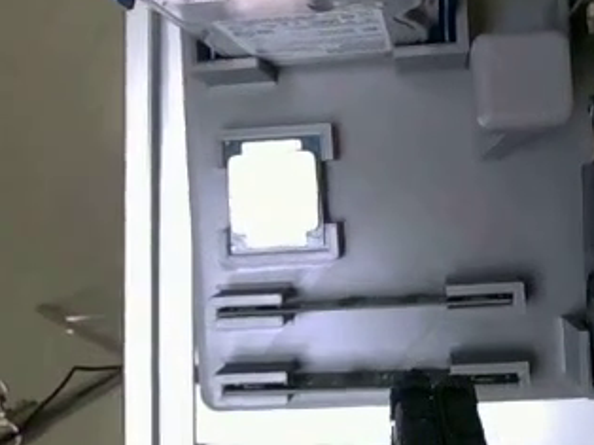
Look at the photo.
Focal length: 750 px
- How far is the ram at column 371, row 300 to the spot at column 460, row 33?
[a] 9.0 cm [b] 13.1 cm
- [b] 13.1 cm
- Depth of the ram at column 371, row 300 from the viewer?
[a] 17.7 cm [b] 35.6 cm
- [b] 35.6 cm
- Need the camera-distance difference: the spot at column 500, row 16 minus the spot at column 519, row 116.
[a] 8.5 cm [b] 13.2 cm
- [b] 13.2 cm
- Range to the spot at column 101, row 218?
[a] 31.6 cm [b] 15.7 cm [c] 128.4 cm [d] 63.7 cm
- [c] 128.4 cm
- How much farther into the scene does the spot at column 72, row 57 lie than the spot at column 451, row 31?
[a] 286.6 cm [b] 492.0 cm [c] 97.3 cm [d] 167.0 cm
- [c] 97.3 cm
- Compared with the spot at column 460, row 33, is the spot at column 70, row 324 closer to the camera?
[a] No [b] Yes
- [a] No
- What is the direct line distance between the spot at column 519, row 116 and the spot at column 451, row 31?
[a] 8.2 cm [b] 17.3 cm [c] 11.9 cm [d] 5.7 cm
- [c] 11.9 cm
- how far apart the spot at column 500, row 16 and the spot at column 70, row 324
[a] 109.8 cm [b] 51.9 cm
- [a] 109.8 cm
